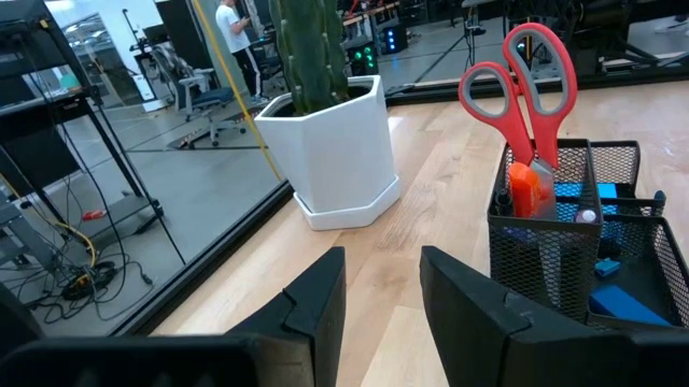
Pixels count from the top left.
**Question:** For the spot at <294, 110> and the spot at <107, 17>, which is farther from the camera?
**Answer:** The spot at <107, 17>, I'd say.

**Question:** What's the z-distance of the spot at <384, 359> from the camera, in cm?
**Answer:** Roughly 24 cm.

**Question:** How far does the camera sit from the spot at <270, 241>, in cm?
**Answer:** The camera is 41 cm from the spot at <270, 241>.

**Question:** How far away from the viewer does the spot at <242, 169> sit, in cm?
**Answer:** Estimated at 304 cm.

